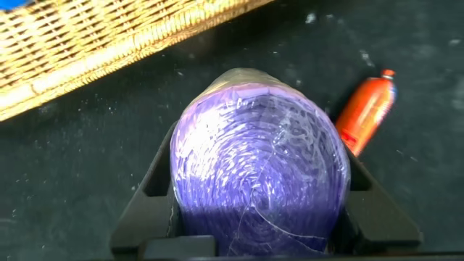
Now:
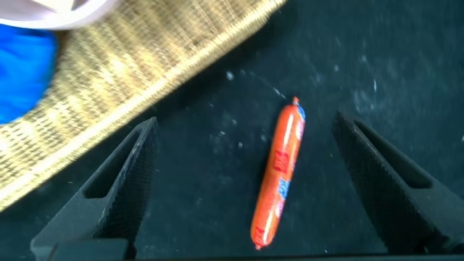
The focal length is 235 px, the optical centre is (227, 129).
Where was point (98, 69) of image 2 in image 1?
out of view
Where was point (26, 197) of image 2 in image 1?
[24, 115]
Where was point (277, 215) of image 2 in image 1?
hidden
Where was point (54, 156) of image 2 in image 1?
[61, 72]
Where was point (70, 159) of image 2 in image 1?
[83, 81]
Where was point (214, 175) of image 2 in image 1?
hidden
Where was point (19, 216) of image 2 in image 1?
[15, 135]
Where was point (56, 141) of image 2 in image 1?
[65, 51]
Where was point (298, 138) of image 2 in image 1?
[376, 121]
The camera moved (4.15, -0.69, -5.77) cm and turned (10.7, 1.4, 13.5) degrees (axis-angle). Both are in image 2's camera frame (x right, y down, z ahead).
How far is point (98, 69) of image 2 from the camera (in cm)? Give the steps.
In image 1: out of view, so can't triangulate
Depth ~ 24.0 cm
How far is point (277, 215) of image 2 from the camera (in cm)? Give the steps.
In image 1: hidden, so can't triangulate
Depth ~ 26.0 cm
